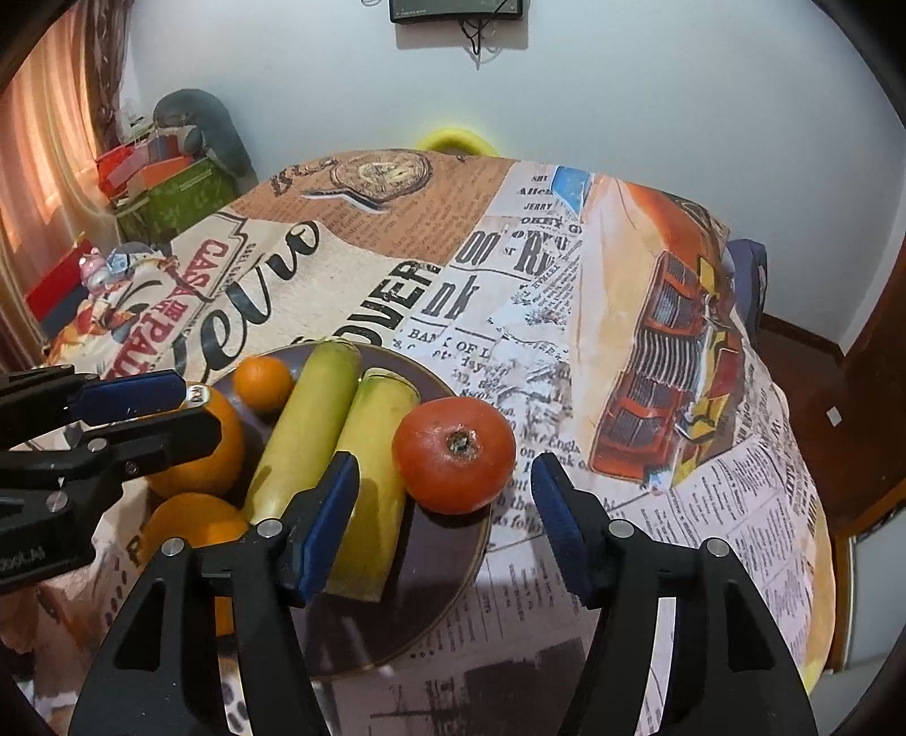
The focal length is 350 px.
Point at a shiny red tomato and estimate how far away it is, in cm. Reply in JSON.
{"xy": [454, 448], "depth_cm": 12.4}
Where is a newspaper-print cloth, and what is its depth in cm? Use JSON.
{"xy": [567, 297], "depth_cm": 26.5}
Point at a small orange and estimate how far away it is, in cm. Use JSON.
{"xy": [262, 379], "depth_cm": 17.8}
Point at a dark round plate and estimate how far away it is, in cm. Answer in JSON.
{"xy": [344, 637], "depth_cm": 11.3}
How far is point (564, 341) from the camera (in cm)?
23.5
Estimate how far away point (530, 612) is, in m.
0.13
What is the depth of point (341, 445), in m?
0.15
